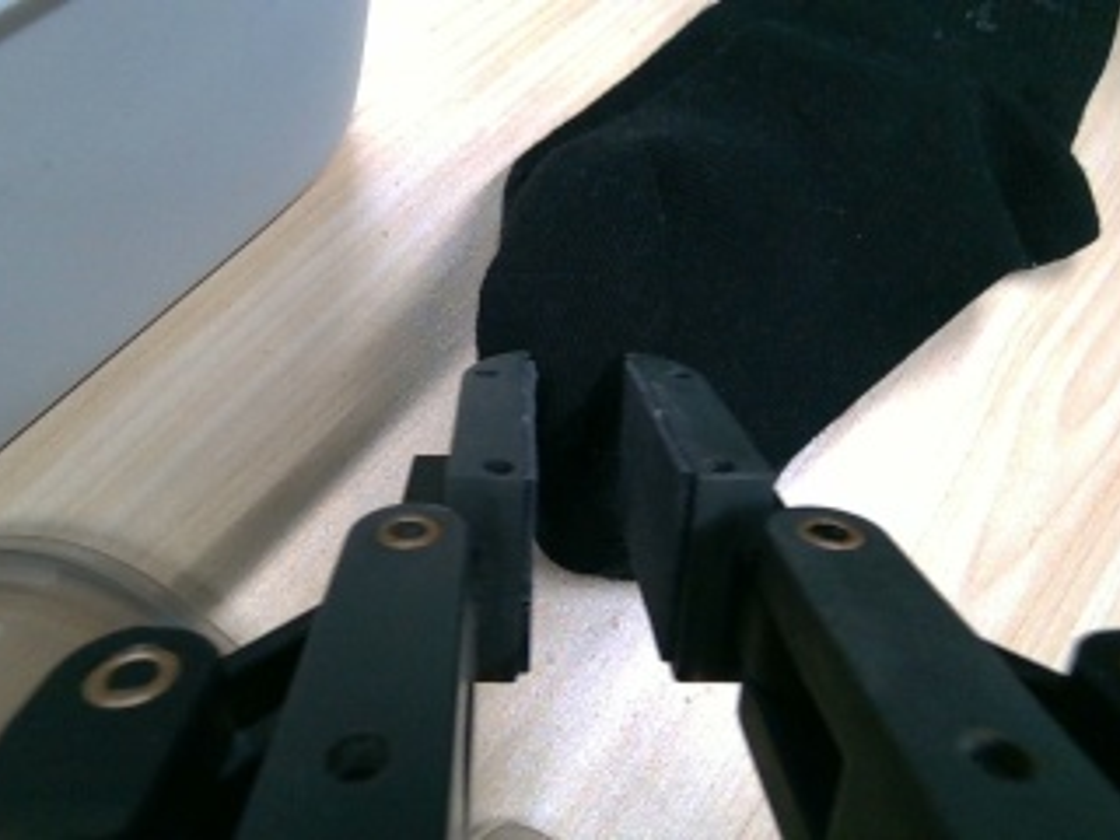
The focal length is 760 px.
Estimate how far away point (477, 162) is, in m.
0.16
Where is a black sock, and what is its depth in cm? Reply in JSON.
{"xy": [817, 176], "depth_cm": 15.2}
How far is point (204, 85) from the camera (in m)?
0.10
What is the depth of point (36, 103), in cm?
7.5
